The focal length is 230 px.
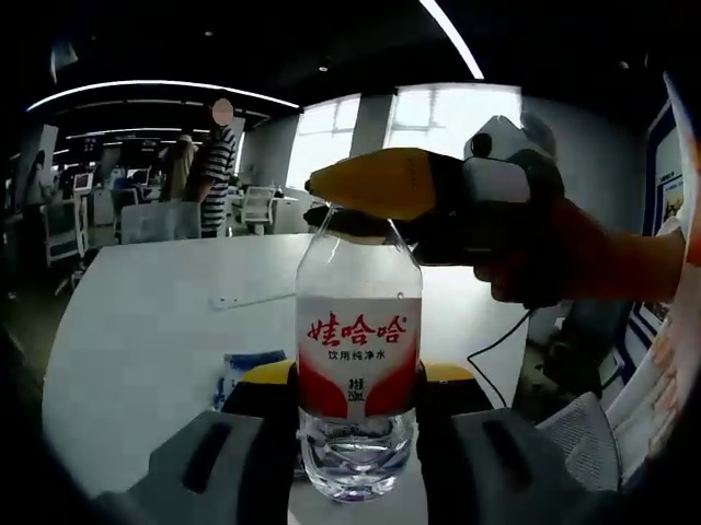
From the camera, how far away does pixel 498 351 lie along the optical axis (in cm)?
46.6

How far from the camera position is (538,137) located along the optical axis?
10.9 centimetres

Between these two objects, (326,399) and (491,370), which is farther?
(491,370)

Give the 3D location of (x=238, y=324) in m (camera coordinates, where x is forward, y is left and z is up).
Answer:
(0.416, 0.244, -0.133)

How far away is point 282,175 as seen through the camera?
4557 mm

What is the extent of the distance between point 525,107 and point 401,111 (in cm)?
165.6

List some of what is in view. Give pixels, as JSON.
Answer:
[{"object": "water bottle", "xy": [358, 361]}]

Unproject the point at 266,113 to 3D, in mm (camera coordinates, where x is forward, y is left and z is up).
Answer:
(4398, 2155, 3482)

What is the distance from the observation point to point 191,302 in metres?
0.433

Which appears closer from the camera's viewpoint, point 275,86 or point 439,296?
point 439,296

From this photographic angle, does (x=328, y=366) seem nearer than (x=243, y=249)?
Yes

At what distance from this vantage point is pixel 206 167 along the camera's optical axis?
3.159 ft

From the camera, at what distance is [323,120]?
3.649 meters

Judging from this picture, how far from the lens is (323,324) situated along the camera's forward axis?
0.266 ft

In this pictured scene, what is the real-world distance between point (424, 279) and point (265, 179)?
5175 millimetres

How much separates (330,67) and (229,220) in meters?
2.838

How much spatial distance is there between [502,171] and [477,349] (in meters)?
0.522

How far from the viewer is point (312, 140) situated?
3.859 m
